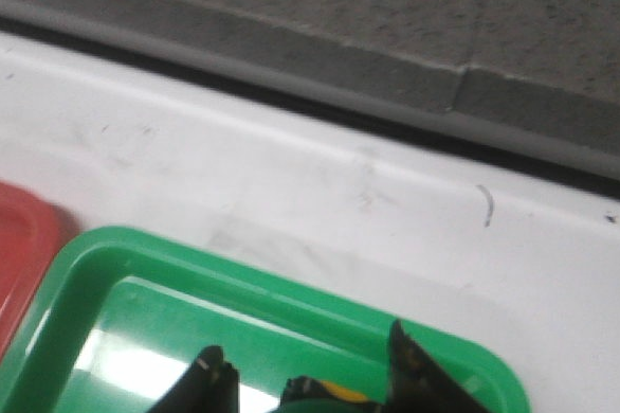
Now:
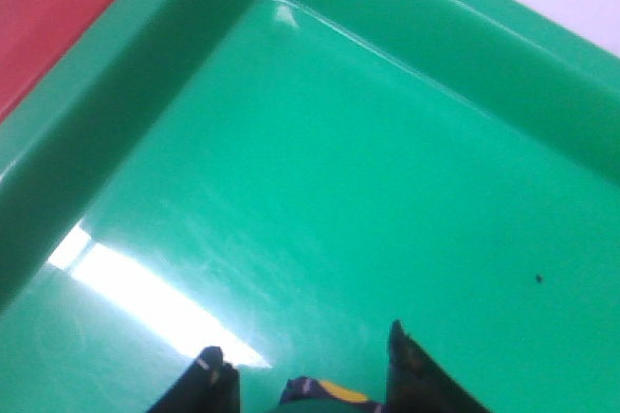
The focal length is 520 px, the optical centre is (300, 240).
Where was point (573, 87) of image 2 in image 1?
[314, 311]
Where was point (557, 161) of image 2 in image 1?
[331, 344]
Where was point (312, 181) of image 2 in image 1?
hidden
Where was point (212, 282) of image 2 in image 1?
out of view
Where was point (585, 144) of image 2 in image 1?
[340, 336]
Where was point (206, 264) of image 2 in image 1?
out of view
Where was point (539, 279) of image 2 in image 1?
out of view
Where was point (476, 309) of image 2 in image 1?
out of view
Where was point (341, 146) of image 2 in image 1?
hidden
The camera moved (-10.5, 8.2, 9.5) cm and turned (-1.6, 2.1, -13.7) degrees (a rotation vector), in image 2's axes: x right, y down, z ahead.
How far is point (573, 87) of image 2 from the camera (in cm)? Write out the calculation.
Same point in image 1: (314, 311)
Lens distortion: small
Without the rotation = (314, 311) rotated by (1.6, -2.1, 13.7) degrees = (280, 295)
Shift in x = 280 − 573 = -293 px
Pixels from centre = 280 − 300 = -20 px
Depth = (focal length × move right − pixels from centre × move ahead) ÷ shift = (520 × (-10.5) − (-20) × 9.5) ÷ (-293) = (-5460 − (-190)) ÷ (-293) = -5270 ÷ (-293) = 18.0 cm
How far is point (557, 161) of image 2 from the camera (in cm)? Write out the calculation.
Same point in image 1: (331, 344)
Lens distortion: small
Without the rotation = (331, 344) rotated by (1.6, -2.1, 13.7) degrees = (288, 331)
Shift in x = 288 − 557 = -269 px
Pixels from centre = 288 − 300 = -12 px
Depth = (focal length × move right − pixels from centre × move ahead) ÷ shift = (520 × (-10.5) − (-12) × 9.5) ÷ (-269) = (-5460 − (-114)) ÷ (-269) = -5346 ÷ (-269) = 19.9 cm
